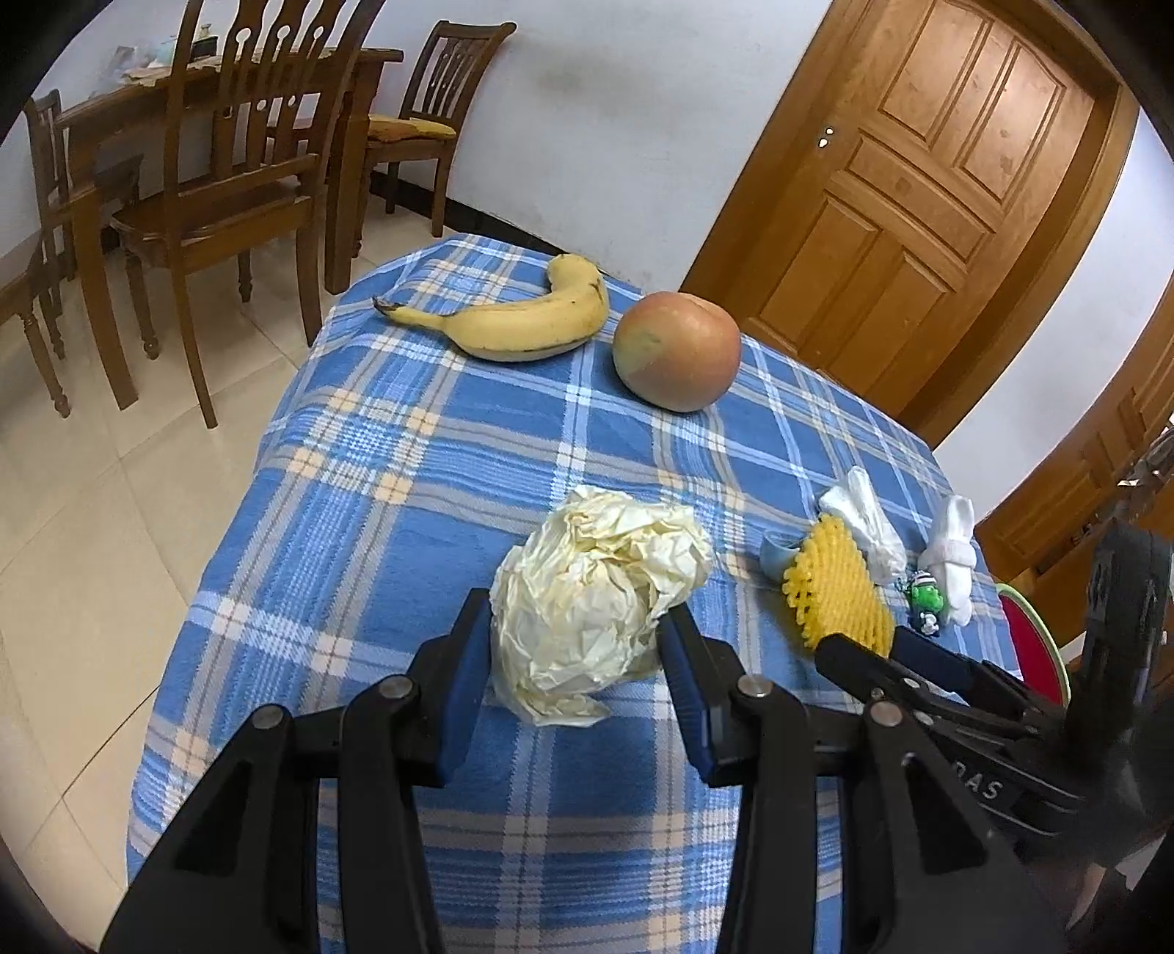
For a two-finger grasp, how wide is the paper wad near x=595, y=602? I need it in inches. It measures about 1.6 in.
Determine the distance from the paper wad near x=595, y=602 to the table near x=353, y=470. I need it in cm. Around 11.5 cm.
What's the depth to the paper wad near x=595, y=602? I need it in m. Estimated at 0.095 m.
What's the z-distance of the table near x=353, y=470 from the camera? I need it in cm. Close to 15.8 cm.
